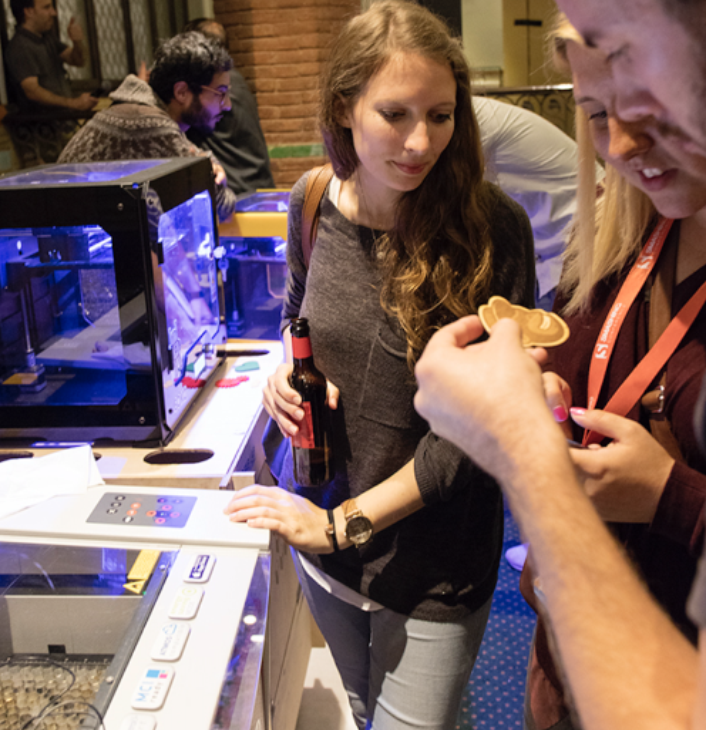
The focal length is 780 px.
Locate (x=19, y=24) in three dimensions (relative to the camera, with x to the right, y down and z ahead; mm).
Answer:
(-1913, -1950, 4386)

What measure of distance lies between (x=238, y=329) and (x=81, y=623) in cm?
179

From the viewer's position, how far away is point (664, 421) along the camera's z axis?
42.3 inches

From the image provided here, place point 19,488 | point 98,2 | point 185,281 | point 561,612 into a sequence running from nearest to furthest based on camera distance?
point 561,612, point 19,488, point 185,281, point 98,2

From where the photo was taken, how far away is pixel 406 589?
1.36 metres

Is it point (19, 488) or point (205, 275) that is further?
point (205, 275)

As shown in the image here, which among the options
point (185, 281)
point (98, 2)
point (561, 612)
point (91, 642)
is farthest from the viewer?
point (98, 2)

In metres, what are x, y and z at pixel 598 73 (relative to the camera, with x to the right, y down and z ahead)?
(0.31, -0.37, 0.98)

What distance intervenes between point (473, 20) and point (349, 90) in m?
7.39

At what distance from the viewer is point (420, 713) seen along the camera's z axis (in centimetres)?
135

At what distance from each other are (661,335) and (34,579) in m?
0.97

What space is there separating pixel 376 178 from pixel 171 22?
19.9ft

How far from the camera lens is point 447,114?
141cm

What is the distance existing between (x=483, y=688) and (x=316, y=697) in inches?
20.1

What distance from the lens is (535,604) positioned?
1.28 meters

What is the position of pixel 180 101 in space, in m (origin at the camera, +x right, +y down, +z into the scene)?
(-0.72, -1.09, 3.18)

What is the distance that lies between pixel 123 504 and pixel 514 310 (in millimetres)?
707

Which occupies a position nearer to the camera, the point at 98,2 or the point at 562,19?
the point at 562,19

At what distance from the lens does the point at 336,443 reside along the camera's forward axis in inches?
56.8

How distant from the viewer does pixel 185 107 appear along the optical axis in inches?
125

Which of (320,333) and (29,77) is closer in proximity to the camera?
(320,333)

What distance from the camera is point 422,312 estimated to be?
1326 millimetres

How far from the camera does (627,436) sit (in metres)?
1.02
